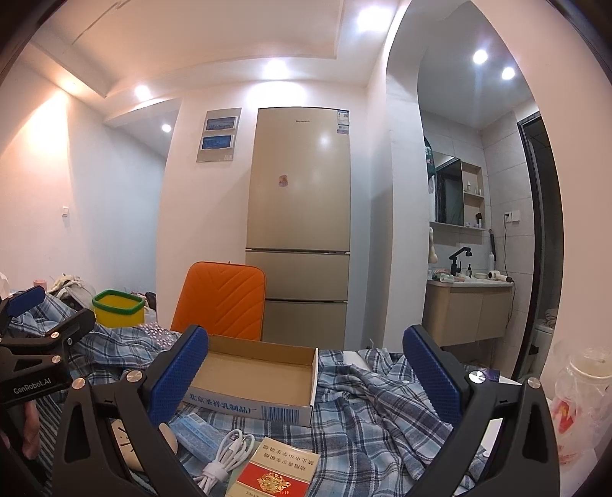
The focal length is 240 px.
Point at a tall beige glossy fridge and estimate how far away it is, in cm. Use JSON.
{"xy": [298, 228], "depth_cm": 114.3}
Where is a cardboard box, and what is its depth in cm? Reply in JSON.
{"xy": [260, 380], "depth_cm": 36.4}
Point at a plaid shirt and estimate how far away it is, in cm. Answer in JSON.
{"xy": [377, 432], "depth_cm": 22.8}
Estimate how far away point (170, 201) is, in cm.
164.3
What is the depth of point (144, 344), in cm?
36.7
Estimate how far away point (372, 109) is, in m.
1.49
